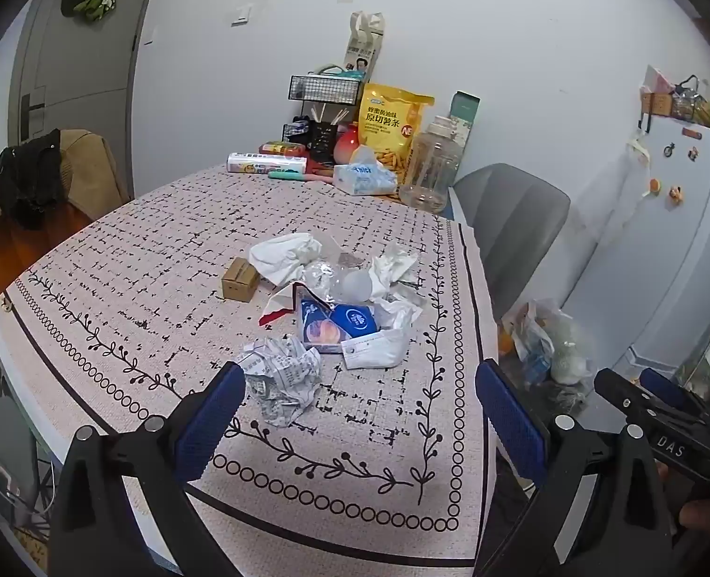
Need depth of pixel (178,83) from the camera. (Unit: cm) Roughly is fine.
101 cm.
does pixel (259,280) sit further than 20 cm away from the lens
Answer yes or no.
Yes.
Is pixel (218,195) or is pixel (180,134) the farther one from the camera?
Pixel (180,134).
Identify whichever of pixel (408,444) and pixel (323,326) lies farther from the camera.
Pixel (323,326).
